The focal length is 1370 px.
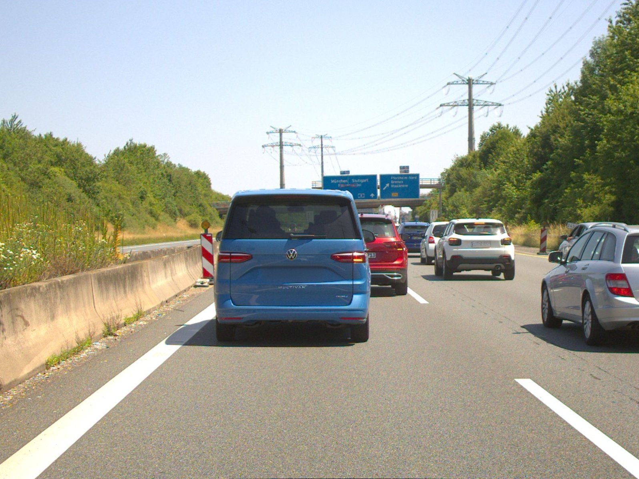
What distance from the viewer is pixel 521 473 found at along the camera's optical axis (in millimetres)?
8183

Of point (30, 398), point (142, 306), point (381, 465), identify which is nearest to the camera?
point (381, 465)

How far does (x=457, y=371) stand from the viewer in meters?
13.7

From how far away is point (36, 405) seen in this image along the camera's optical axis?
433 inches

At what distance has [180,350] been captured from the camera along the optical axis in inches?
619

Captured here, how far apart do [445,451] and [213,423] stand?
2.00 m

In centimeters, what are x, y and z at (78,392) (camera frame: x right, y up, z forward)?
(-209, -132, 1191)

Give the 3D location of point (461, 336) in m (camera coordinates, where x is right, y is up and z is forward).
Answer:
(1.85, -1.25, 17.82)

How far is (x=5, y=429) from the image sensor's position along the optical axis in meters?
9.89

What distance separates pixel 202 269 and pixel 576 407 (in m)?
22.3

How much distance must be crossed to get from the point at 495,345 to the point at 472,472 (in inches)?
335

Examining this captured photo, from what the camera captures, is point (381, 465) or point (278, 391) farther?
point (278, 391)

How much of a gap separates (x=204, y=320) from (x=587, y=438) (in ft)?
37.8

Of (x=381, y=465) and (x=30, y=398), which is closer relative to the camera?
(x=381, y=465)

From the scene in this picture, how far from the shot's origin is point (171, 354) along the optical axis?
1523cm

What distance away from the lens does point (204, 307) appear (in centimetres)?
2347

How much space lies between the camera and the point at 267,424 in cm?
1021

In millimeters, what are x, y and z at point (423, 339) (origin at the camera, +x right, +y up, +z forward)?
(1315, -1263, 17359)

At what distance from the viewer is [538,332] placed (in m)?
18.3

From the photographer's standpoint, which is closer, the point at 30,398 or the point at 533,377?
the point at 30,398

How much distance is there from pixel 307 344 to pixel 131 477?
840cm

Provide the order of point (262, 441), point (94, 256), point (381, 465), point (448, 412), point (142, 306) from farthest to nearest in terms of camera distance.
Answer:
point (142, 306)
point (94, 256)
point (448, 412)
point (262, 441)
point (381, 465)

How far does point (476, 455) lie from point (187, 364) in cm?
599
